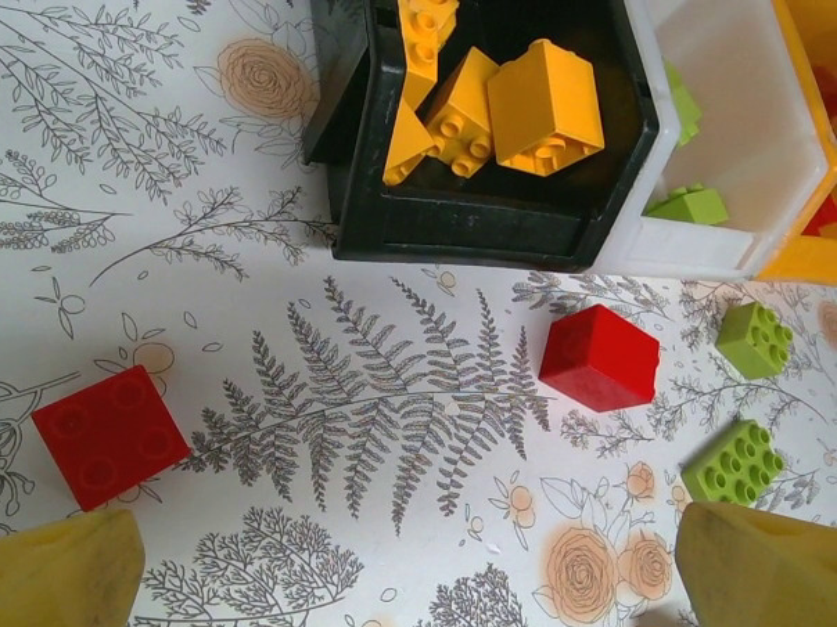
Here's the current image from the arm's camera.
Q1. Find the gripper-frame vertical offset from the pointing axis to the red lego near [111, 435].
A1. down: 2.0 cm

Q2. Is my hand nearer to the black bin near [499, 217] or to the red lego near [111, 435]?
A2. red lego

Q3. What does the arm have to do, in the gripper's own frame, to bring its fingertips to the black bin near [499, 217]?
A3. right: 3.7 cm, up: 2.0 cm and forward: 14.0 cm

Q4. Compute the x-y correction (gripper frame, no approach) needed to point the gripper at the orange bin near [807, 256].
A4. right: 22.7 cm and down: 2.0 cm

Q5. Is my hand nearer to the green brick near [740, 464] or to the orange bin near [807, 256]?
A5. green brick

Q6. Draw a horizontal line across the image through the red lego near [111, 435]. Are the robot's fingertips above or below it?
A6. below

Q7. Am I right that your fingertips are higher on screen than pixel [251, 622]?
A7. yes

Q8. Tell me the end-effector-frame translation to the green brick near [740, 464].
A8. right: 17.4 cm, down: 10.9 cm and forward: 14.9 cm

